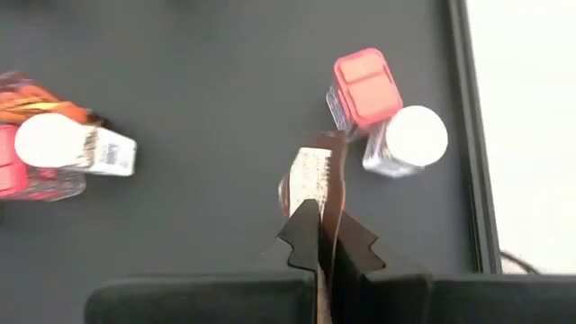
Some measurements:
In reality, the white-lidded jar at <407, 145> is 4.9 cm wide.
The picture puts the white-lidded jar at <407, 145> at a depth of 23.6 cm.
